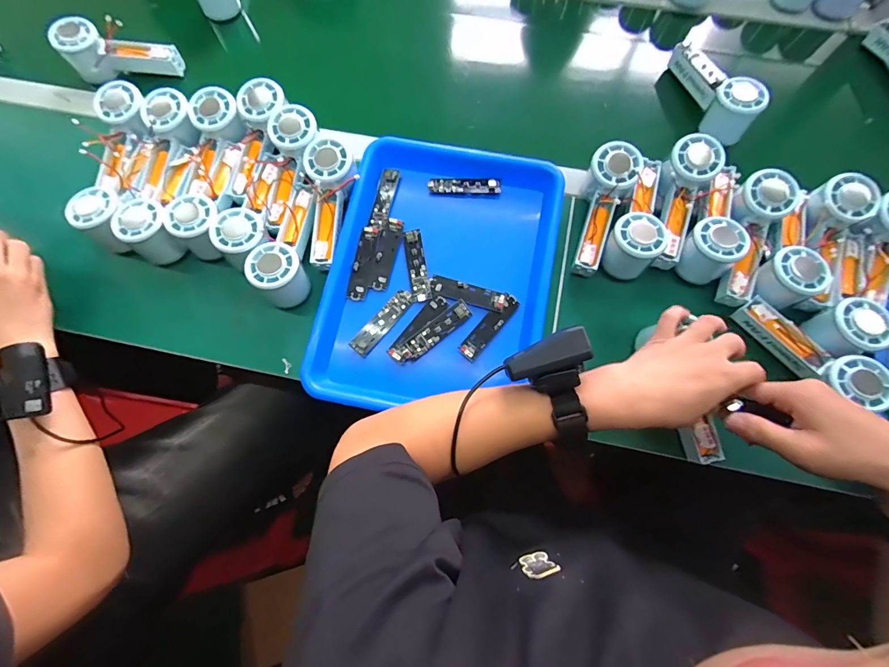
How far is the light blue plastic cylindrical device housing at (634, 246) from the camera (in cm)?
48.3
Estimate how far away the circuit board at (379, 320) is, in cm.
49.0
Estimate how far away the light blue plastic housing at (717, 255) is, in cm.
48.1
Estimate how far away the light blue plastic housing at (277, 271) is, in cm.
48.2
